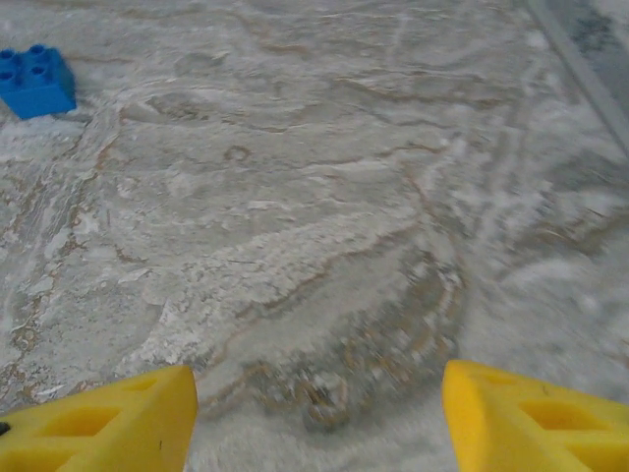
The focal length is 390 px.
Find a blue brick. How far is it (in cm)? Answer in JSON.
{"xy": [34, 81], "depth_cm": 21.3}
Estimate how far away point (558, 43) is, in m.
0.28
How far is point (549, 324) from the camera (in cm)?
18.9
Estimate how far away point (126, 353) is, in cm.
17.3
